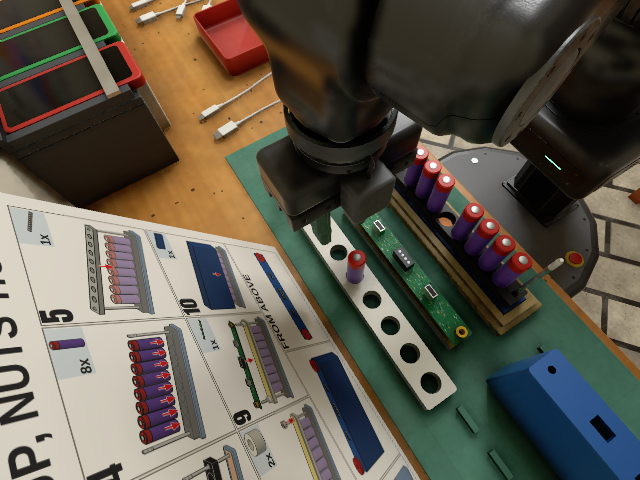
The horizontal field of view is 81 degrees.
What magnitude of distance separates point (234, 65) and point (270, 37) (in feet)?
1.462

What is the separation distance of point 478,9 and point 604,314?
1436 millimetres

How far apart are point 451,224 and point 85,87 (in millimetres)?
433

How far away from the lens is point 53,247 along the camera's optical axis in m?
0.213

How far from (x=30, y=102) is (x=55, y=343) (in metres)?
0.348

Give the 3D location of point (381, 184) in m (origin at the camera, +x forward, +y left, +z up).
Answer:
(0.245, -0.040, 0.036)

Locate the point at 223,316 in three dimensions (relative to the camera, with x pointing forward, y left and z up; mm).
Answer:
(286, 74, -58)

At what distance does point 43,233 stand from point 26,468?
12.6 centimetres

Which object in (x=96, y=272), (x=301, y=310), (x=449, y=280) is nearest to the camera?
(x=96, y=272)

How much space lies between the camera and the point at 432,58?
11.8 cm

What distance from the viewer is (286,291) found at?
39.3 cm

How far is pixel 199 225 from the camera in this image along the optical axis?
47.2 cm

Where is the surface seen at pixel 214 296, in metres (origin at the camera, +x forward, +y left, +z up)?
(0.294, 0.083, -0.044)

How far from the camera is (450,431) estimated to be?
359 mm

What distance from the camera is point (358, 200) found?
0.242 m

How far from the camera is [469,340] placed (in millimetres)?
394

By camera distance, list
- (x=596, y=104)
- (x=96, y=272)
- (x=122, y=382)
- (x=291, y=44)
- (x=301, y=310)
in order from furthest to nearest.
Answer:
(x=596, y=104) > (x=301, y=310) > (x=96, y=272) > (x=122, y=382) > (x=291, y=44)

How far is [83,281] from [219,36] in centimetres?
54.7

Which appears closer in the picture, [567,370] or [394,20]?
[394,20]

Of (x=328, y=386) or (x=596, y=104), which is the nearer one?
(x=328, y=386)

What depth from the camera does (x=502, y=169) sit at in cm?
116.6

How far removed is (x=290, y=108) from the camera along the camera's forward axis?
0.693 ft
